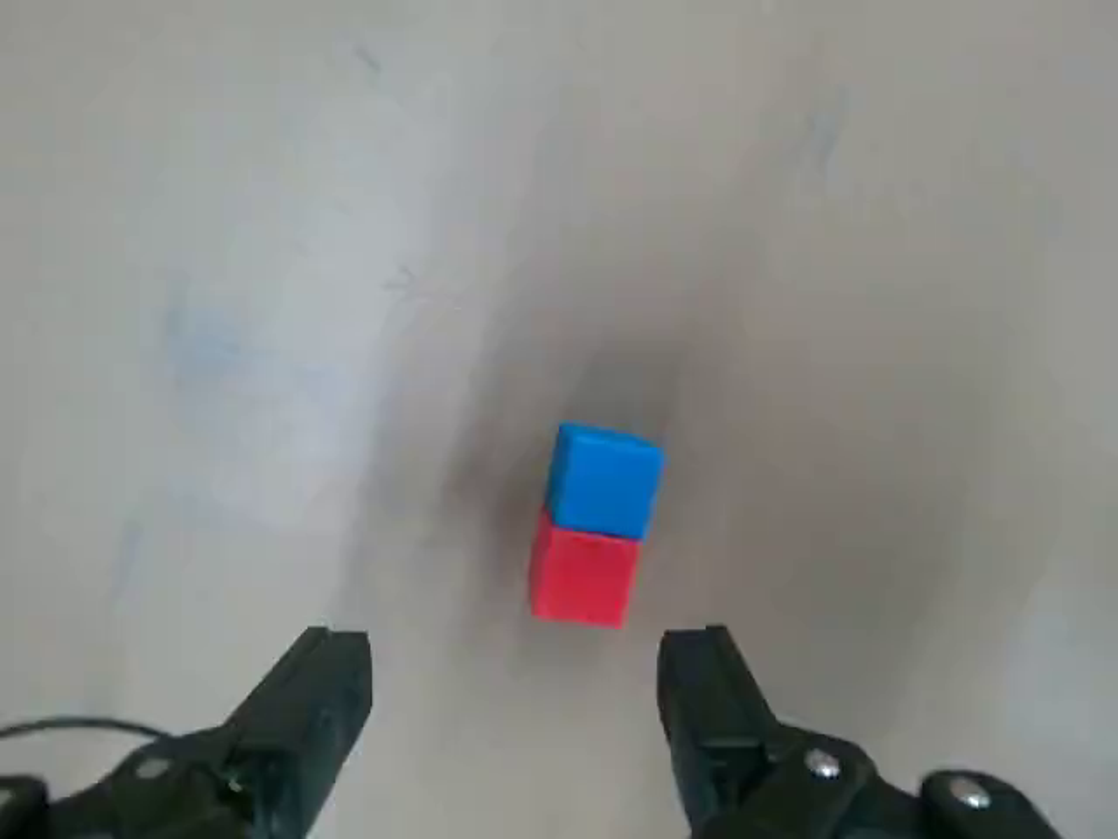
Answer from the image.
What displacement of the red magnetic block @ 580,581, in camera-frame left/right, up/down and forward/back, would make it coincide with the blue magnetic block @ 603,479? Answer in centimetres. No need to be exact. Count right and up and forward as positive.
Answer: [1, 4, 0]
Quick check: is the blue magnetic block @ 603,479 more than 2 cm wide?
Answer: yes
